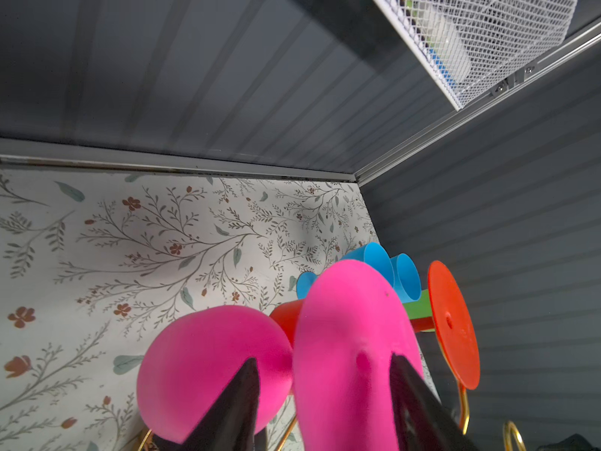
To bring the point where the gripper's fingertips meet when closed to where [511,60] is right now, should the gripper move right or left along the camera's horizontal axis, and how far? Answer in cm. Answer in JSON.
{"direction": "right", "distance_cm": 19.9}

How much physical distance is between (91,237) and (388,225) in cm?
72.5

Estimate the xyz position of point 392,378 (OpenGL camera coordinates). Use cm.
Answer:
(3.2, -4.8, -8.3)

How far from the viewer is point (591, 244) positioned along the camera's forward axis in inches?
19.19

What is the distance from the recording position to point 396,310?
0.117m

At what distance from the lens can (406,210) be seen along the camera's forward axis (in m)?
0.763

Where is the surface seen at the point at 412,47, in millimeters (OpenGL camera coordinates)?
(80, 118, -172)

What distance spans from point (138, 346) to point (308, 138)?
42.4 centimetres

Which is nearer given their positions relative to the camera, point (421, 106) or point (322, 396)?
point (322, 396)

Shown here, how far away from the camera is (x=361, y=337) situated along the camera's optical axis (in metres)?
0.097

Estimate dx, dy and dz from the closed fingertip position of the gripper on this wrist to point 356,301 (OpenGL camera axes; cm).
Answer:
(1.5, 2.2, -0.7)

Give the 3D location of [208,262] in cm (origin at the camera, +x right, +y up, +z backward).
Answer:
(-13.4, -5.2, -39.1)

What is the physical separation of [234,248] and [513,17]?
42.5 cm

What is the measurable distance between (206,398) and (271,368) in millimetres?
35

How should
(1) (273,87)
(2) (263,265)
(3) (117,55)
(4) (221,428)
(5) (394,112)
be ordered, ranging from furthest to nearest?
(5) (394,112) > (2) (263,265) > (1) (273,87) > (3) (117,55) > (4) (221,428)

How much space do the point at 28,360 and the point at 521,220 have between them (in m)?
0.854

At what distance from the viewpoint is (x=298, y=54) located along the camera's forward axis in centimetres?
32.4

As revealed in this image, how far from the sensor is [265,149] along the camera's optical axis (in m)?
0.516

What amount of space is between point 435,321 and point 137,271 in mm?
336

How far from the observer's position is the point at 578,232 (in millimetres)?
500

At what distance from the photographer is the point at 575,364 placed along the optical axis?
0.518 metres

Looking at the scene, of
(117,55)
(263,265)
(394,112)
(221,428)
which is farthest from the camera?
(394,112)

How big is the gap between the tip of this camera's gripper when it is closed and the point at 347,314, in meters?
0.022

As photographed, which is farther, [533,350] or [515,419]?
[515,419]

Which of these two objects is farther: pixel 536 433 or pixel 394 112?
pixel 536 433

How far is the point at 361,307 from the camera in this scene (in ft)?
0.334

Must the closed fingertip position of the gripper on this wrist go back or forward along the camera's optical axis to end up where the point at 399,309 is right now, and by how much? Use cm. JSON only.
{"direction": "forward", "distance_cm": 2.6}
